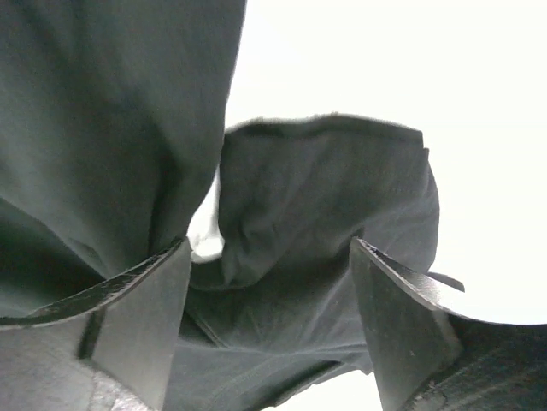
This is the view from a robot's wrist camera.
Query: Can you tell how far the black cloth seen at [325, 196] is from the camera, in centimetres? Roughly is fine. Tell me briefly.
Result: Approximately 17 cm.
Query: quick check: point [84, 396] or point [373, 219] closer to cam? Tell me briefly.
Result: Point [84, 396], I think.
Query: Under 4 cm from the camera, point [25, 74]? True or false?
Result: false
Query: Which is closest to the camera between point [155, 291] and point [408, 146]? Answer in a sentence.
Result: Point [155, 291] is nearer.
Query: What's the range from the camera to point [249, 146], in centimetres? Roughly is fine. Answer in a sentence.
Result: The camera is 15 cm from point [249, 146].
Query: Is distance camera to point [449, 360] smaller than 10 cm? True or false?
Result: true
